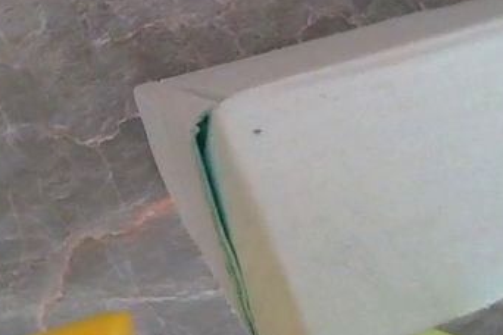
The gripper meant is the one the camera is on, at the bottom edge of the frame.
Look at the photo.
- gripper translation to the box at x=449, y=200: Right 30 millimetres / up 29 millimetres / back 6 millimetres.
